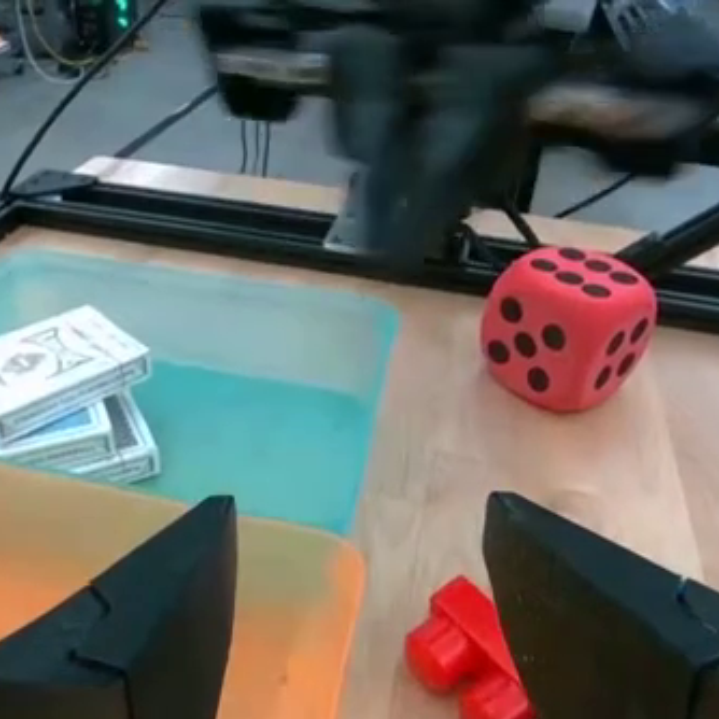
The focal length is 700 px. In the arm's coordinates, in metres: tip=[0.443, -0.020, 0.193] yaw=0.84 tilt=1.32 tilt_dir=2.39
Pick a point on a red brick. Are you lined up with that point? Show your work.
Red brick: pixel (470, 646)
Going straight down, the gripper lands: below the picture
Error right in the picture ≈ 0.072 m
Error up in the picture ≈ 0.094 m
Picture right, in the arm's axes = (cos(yaw), sin(yaw)) = (cos(0.84), sin(0.84)) = (0.667, 0.745)
Picture up, in the arm's axes = (-sin(yaw), cos(yaw)) = (-0.745, 0.667)
Move = error right · picture right + error up · picture up = 0.072 · (0.667, 0.745) + 0.094 · (-0.745, 0.667) = (-0.022, 0.116) m
Goal = tip + move = (0.443, -0.020) + (-0.022, 0.116) = (0.421, 0.096) m
Distance to move = √((-0.022)² + 0.116²) = 0.118 m
Lined up (within 0.02 m)? 0.118 ≥ 0.02, so no
